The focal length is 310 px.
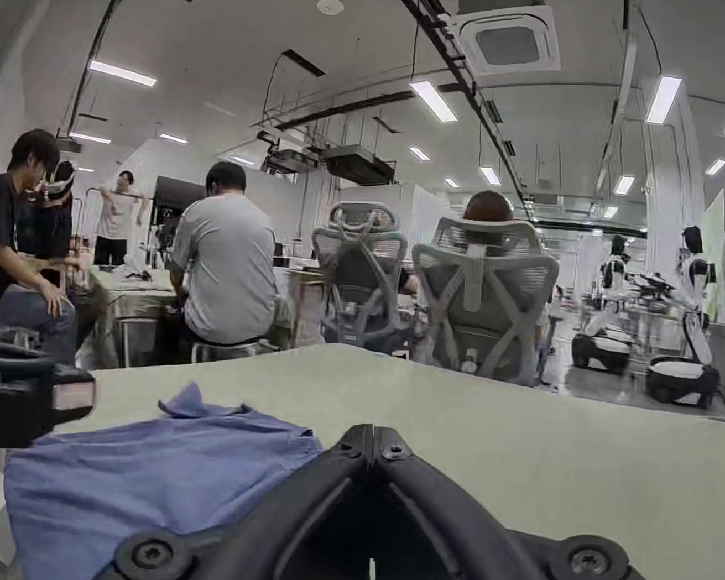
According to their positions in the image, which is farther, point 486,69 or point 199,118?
point 199,118

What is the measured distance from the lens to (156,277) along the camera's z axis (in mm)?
1918

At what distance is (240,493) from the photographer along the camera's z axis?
0.351 m

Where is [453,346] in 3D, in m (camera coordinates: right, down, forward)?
(0.338, 0.214, 1.131)

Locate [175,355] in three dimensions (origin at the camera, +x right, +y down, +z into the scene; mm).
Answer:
(-957, 332, 1406)

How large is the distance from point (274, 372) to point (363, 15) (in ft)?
17.038

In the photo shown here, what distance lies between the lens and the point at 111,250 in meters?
3.048

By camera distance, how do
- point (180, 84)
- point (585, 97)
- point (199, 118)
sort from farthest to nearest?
point (199, 118)
point (180, 84)
point (585, 97)

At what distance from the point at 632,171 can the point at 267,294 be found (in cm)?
742.0

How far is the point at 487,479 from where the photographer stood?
0.426 metres

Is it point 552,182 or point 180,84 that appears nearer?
point 180,84

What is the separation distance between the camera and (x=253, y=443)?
478 mm

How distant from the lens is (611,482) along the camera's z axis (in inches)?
14.26

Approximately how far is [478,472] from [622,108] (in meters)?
6.153

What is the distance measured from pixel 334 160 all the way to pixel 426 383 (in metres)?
6.714

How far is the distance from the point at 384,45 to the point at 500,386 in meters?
5.478

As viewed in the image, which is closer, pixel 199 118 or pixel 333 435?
pixel 333 435

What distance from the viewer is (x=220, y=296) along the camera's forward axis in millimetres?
1116

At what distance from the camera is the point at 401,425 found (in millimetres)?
619

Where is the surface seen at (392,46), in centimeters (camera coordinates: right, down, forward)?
(43.9, -402.7, 417.3)

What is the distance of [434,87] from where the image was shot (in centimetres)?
358.9

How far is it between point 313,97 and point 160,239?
4.321 m

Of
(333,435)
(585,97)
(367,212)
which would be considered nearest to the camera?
(333,435)
